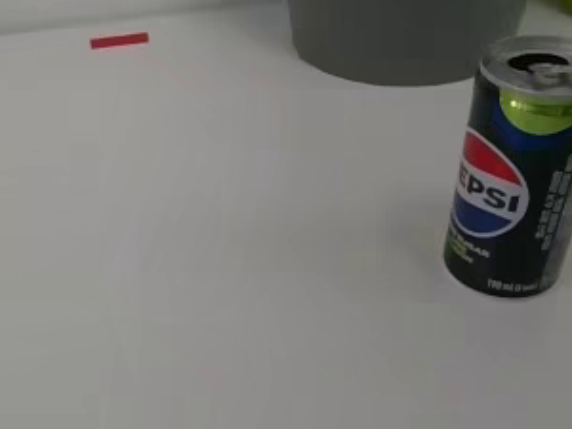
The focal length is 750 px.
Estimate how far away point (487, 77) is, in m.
0.289
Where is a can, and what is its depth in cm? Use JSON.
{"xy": [534, 130], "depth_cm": 28.2}
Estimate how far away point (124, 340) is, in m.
0.334
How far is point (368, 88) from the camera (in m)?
0.507
